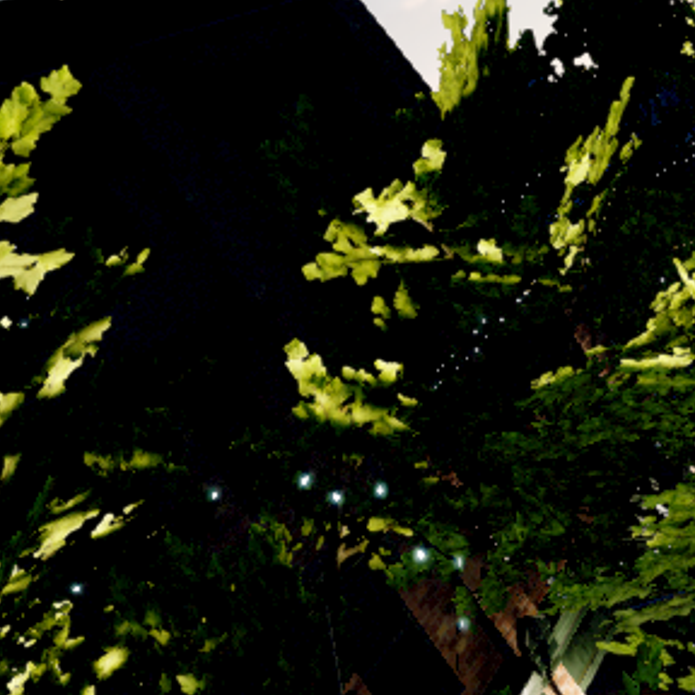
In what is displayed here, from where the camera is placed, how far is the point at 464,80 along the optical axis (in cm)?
749

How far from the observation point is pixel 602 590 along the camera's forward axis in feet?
23.0

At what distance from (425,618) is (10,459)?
22.3ft

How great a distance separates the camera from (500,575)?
24.1 feet

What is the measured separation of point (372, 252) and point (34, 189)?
15.8 feet

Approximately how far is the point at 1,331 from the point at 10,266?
0.28m

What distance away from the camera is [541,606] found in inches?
420

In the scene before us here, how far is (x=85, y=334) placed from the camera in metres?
2.44

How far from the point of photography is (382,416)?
5109mm

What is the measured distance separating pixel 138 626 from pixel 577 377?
365 centimetres

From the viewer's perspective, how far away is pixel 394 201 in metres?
6.00

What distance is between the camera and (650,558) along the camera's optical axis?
266 inches

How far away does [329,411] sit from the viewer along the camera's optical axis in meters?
5.15

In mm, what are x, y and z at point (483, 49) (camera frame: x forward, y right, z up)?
(7232, 1286, 2893)

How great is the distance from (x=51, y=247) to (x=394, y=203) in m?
3.32

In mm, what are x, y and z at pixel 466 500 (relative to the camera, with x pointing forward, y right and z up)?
(7222, 1003, -1278)

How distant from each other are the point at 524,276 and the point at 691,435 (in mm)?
1773

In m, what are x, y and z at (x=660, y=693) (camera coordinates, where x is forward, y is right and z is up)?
(14.84, 5.20, -5.72)
